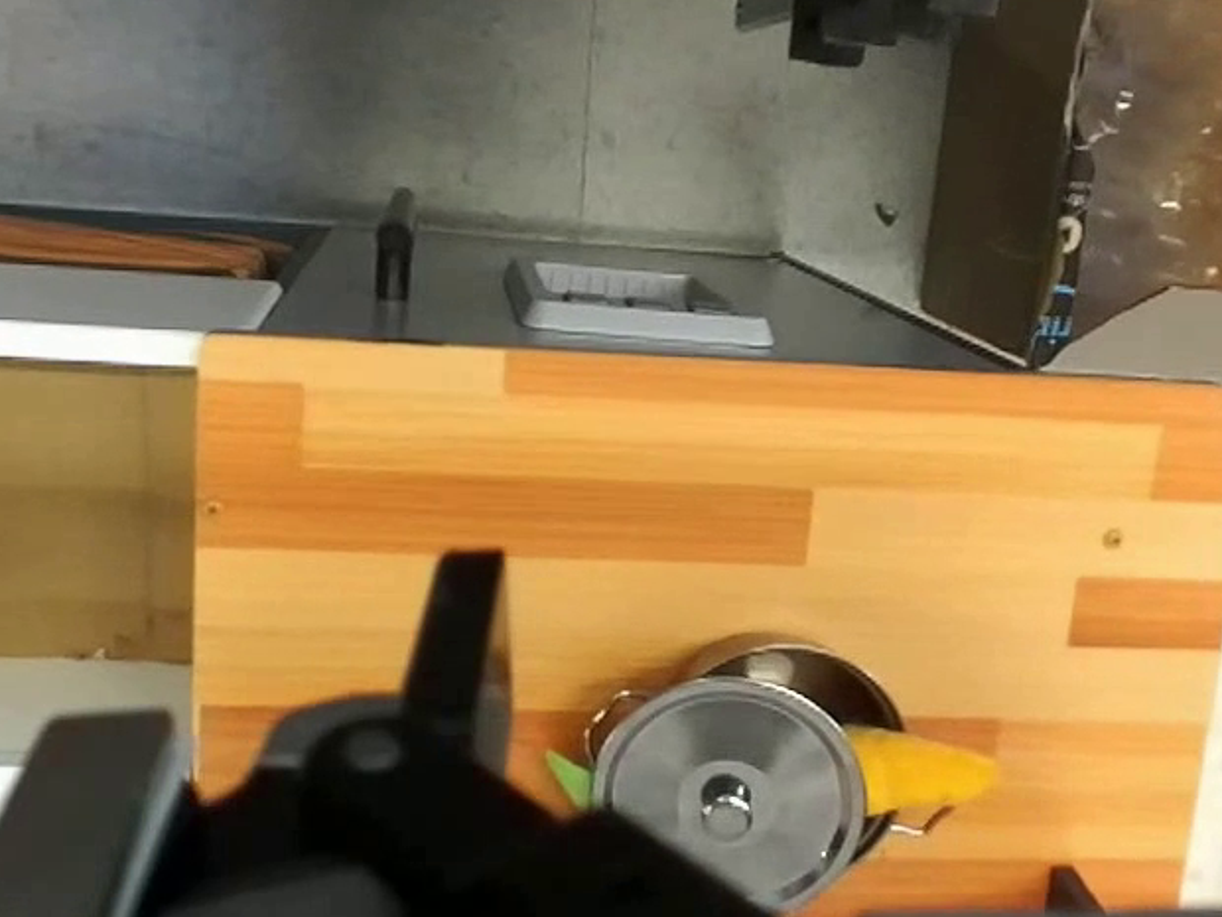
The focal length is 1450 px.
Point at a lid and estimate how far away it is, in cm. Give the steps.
Location: (728, 768)
Edges: (637, 710), (854, 846)
Size in pixels = sqrt((854 - 637)^2 + (846 - 710)^2) = 256 px
Real size ≈ 9.0 cm
Depth = focal length * real size / size in pixels = 1450 * 9.0 / 256 = 51.0 cm
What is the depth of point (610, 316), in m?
0.622
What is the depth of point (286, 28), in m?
0.981
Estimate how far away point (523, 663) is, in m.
0.553
